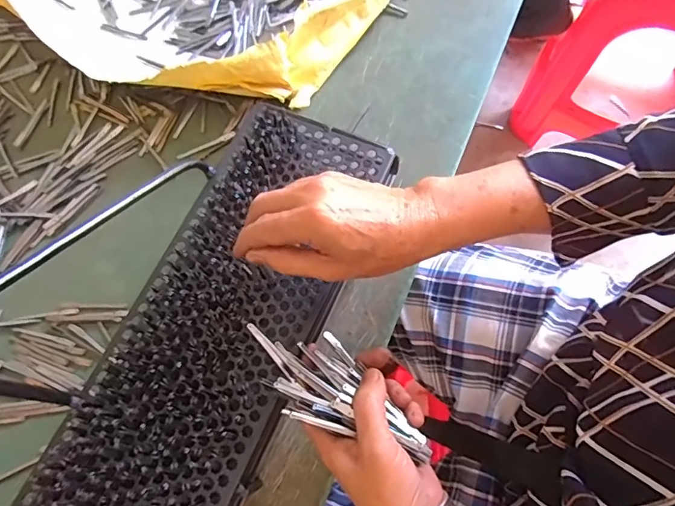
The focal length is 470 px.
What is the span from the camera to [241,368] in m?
0.356

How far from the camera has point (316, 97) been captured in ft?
1.716

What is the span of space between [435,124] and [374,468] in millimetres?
356

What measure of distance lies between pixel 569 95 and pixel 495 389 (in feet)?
2.878

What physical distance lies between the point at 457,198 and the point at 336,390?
160mm

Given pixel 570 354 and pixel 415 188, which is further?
pixel 570 354

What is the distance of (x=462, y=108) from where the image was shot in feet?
1.698

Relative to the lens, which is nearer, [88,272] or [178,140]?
[88,272]

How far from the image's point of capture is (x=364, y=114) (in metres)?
0.518

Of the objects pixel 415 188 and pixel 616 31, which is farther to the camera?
pixel 616 31

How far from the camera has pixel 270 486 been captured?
1.260 ft

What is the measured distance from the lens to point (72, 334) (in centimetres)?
44.5

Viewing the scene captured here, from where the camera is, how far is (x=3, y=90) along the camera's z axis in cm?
56.0

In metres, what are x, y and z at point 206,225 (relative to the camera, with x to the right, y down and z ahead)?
(-0.109, -0.023, 0.390)

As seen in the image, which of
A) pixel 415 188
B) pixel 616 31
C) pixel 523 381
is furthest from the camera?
pixel 616 31

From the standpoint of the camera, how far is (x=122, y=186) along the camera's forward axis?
1.664ft

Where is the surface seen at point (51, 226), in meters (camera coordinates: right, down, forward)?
(-0.296, -0.028, 0.485)

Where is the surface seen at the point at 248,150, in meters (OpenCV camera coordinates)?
(-0.079, -0.091, 0.417)

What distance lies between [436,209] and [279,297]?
0.148m

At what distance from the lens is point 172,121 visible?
53.5 centimetres

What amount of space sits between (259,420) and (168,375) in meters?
0.077

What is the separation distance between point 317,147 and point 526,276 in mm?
242

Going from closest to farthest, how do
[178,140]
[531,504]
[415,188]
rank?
[415,188] → [531,504] → [178,140]
